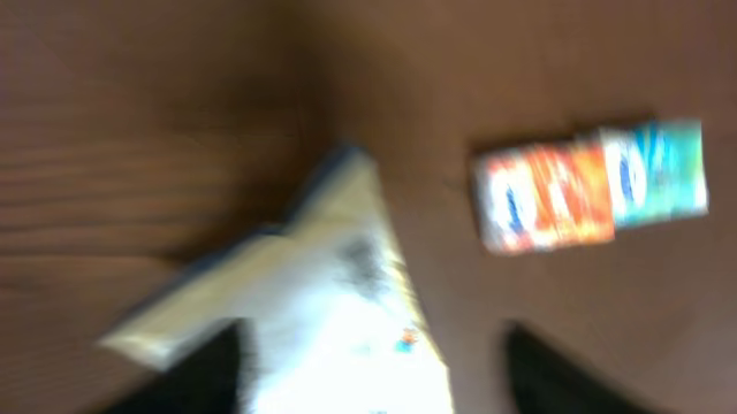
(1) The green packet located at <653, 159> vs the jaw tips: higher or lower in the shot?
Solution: higher
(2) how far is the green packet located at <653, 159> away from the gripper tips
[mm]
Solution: approximately 228 mm
